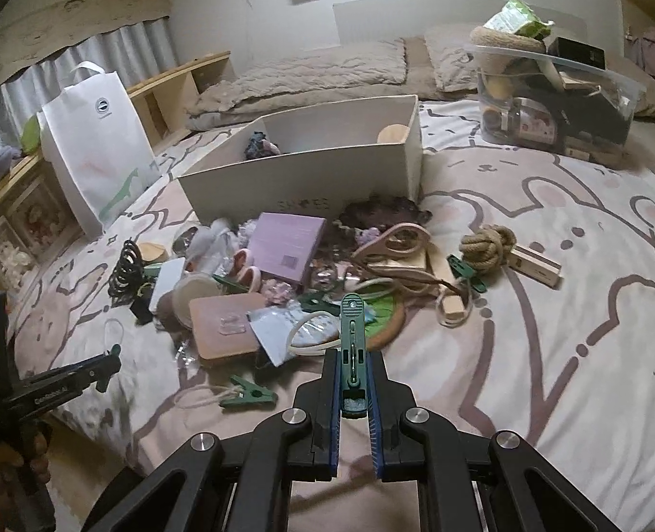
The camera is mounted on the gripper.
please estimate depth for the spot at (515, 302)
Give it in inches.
Roughly 9.0 inches from the viewpoint.
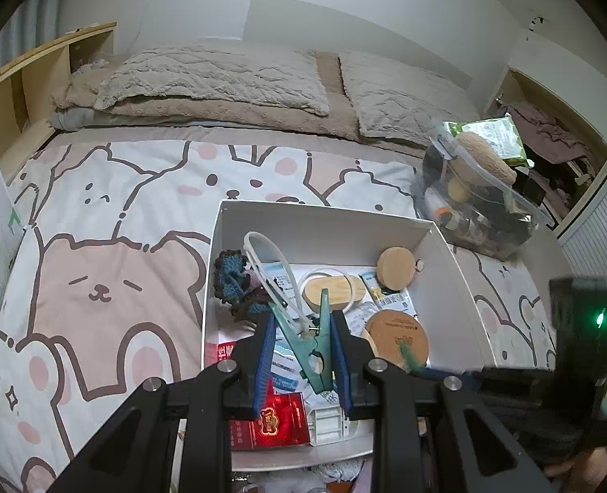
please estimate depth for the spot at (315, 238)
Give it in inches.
Roughly 13.2 inches from the viewpoint.
